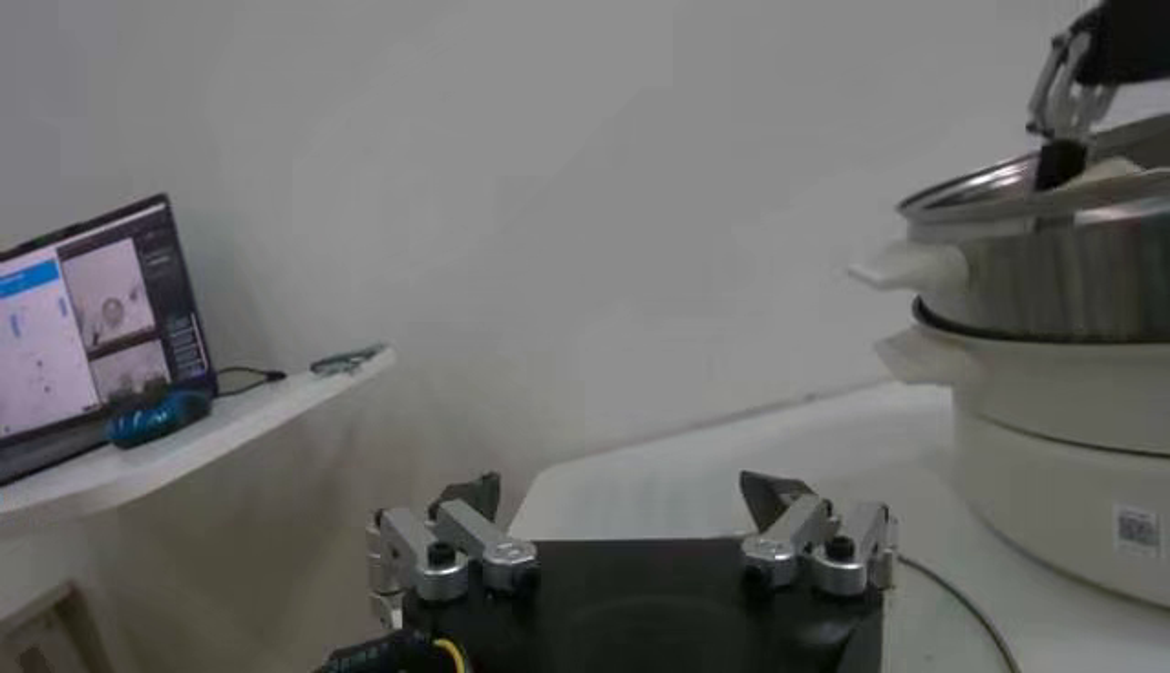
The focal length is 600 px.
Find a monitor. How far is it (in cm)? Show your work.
Location: (103, 342)
Edge pixels: (62, 231), (107, 410)
Size in the image = sqrt((107 - 62)**2 + (410 - 231)**2) = 185 px
Real size ~ 23.9 cm
Distance from the camera = focal length * real size / size in the image = 600 * 23.9 / 185 = 77.5 cm
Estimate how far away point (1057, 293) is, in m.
0.284
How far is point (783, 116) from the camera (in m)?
0.651
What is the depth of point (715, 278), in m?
0.702
